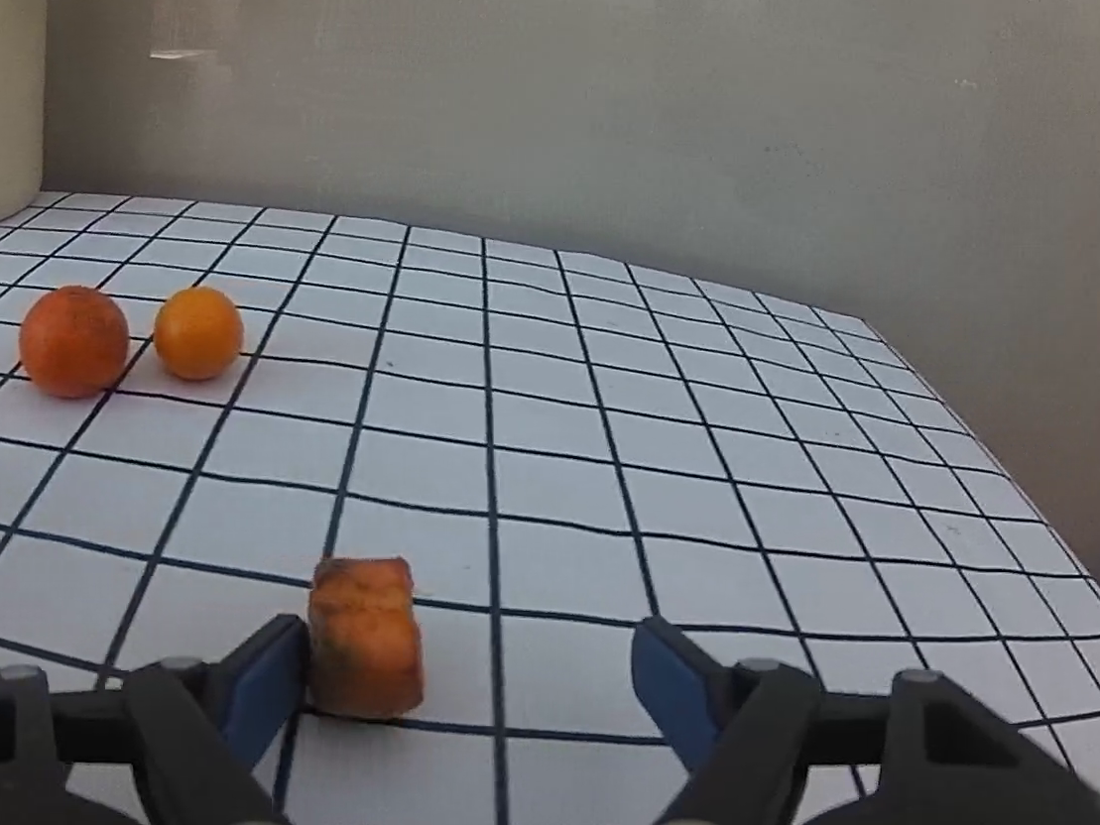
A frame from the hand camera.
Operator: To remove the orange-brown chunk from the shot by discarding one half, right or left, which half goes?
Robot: left
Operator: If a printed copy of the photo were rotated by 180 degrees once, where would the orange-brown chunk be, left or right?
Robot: right
